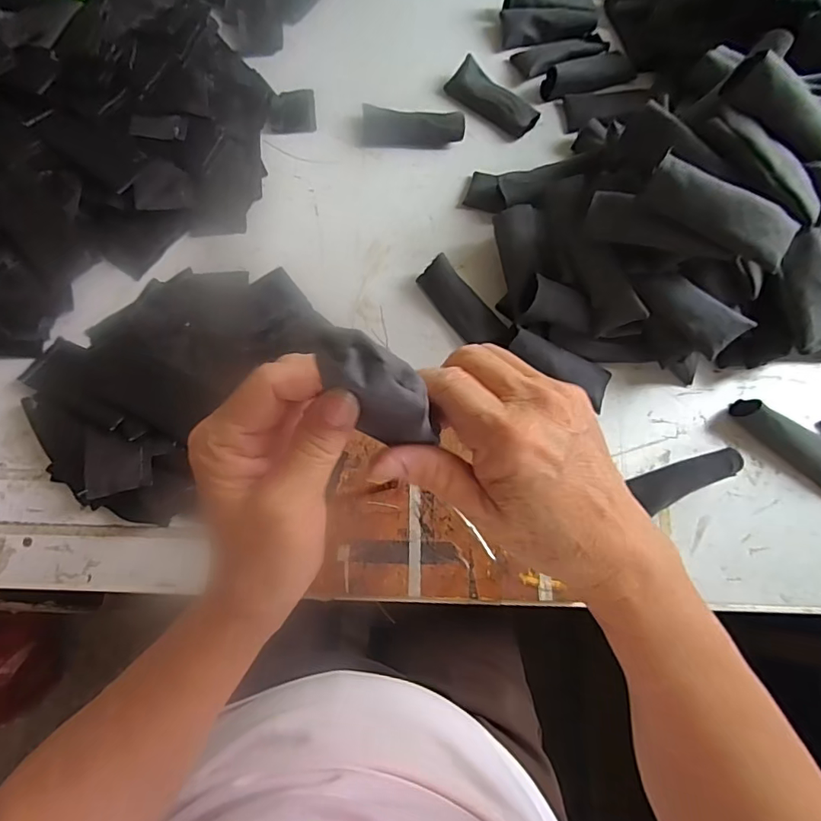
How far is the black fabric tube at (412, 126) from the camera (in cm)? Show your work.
Edge pixels: (359, 125), (464, 133)
True span: about 11.2 cm
Span in the image = sqrt((464 - 359)^2 + (133 - 125)^2) = 105 px
Focal length: about 490 px
Distance = focal length * true span / span in the image = 490 * 11.2 / 105 = 52.3 cm
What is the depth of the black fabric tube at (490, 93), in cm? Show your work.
Edge pixels: (455, 72), (527, 132)
True span: about 10.2 cm
Span in the image = sqrt((527 - 455)^2 + (132 - 72)^2) = 94 px
Distance = focal length * true span / span in the image = 490 * 10.2 / 94 = 53.2 cm
